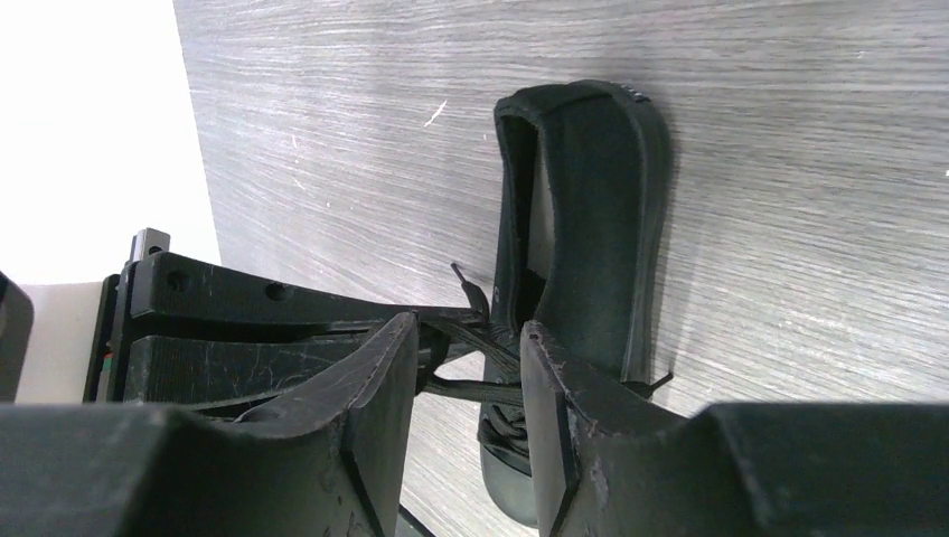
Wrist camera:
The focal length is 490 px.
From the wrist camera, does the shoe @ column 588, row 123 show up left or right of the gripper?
right

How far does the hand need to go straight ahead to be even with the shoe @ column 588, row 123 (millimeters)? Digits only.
68

